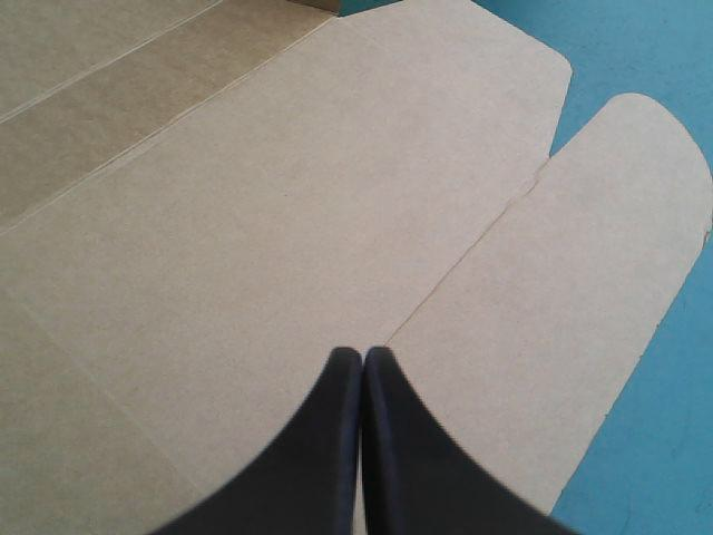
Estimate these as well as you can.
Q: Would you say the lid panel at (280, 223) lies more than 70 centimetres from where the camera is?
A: No
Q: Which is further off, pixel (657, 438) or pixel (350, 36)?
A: Pixel (350, 36)
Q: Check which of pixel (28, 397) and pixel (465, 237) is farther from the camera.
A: Pixel (465, 237)
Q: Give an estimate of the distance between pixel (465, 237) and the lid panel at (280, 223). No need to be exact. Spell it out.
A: Eleven centimetres
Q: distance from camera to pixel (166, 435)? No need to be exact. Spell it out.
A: Twenty-four centimetres
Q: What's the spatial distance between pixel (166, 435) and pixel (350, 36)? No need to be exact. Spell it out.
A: Thirty centimetres
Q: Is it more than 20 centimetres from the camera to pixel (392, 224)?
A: Yes
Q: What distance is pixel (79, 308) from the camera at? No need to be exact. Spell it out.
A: Twenty-eight centimetres
